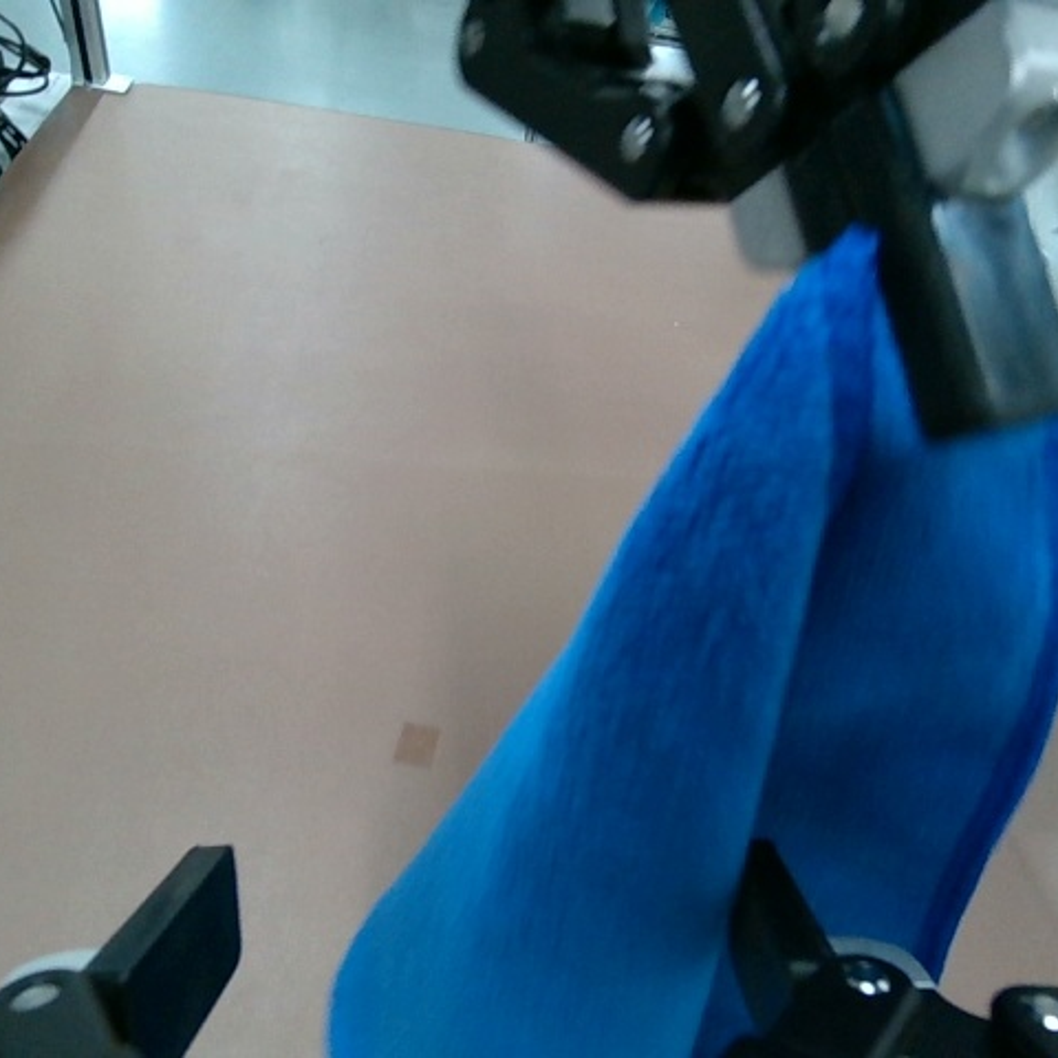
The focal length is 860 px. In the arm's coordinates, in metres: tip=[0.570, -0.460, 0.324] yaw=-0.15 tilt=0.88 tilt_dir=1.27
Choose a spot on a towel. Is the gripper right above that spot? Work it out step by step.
Towel: at (814, 655)
Spot straight below the gripper: (486, 861)
Offset right in the image ≈ 0.050 m
Offset up in the image ≈ 0.017 m
Image right, in the arm's axes = (cos(yaw), sin(yaw)) = (cos(-0.15), sin(-0.15)) = (0.989, -0.149)
Image up, in the arm's axes = (-sin(yaw), cos(yaw)) = (0.149, 0.989)
Move = offset right · image right + offset up · image up = 0.050 · (0.989, -0.149) + 0.017 · (0.149, 0.989) = (0.052, 0.009) m
New position = tip + move = (0.570, -0.460) + (0.052, 0.009) = (0.622, -0.451) m
Length of the move = √(0.052² + 0.009²) = 0.053 m
Lined up (within 0.02 m)? 0.053 ≥ 0.02, so no
